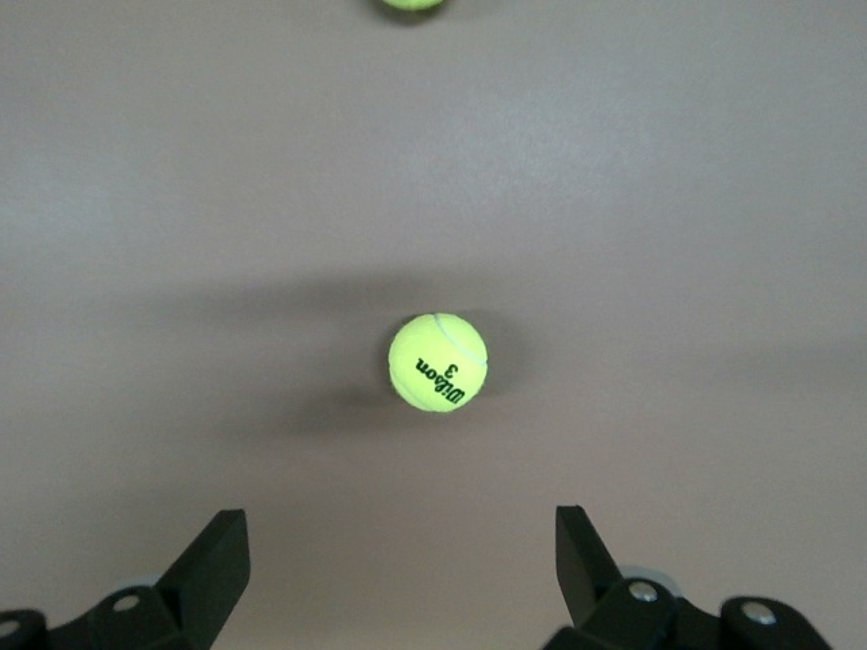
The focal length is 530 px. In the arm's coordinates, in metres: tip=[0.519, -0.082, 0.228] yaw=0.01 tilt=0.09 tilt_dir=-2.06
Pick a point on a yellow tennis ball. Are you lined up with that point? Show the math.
Yellow tennis ball: at (438, 355)
Going straight down, the gripper lands at: (428, 366)
Offset right in the picture ≈ 0.006 m
Offset up in the picture ≈ 0.007 m
Picture right, in the arm's axes = (cos(yaw), sin(yaw)) = (cos(0.01), sin(0.01)) = (1.000, 0.010)
Picture up, in the arm's axes = (-sin(yaw), cos(yaw)) = (-0.010, 1.000)
Move = offset right × picture right + offset up × picture up = 0.006 × (1.000, 0.010) + 0.007 × (-0.010, 1.000) = (0.006, 0.007) m
New position = tip + move = (0.519, -0.082) + (0.006, 0.007) = (0.525, -0.075) m
Length of the move = √(0.006² + 0.007²) = 0.009 m
Lined up (within 0.02 m)? 0.009 < 0.02, so yes
